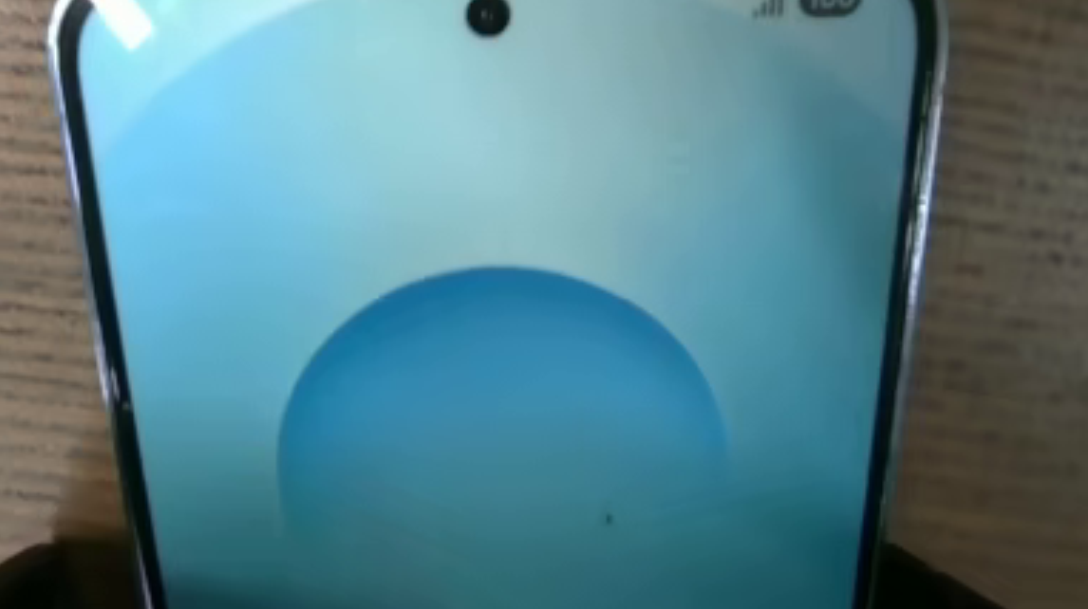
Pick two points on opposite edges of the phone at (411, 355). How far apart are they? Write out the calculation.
Physical size ≈ 7.3 cm
Endpoints: (101, 355), (904, 355)
Apparent size = 904 - 101 = 803 px
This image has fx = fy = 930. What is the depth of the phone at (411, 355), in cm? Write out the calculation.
Distance = focal length · physical size / apparent size = 930 · 7.3 / 803 = 8.5 cm
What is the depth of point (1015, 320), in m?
0.090
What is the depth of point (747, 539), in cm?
8.9
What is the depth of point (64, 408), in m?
0.093
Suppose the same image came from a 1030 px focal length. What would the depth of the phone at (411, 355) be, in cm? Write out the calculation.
Distance = focal length · physical size / apparent size = 1030 · 7.3 / 803 = 9.4 cm
